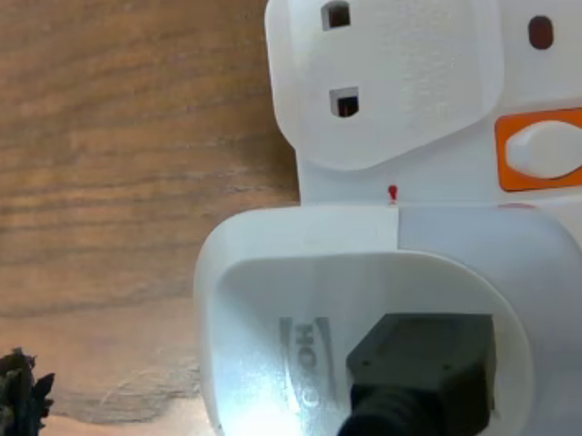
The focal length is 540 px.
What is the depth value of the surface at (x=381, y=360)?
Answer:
6.3 cm.
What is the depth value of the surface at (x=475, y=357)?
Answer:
6.2 cm.
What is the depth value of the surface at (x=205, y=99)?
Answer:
15.1 cm.
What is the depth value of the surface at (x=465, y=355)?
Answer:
6.2 cm.
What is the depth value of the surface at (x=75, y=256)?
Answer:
17.0 cm.
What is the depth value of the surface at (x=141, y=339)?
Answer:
16.8 cm.
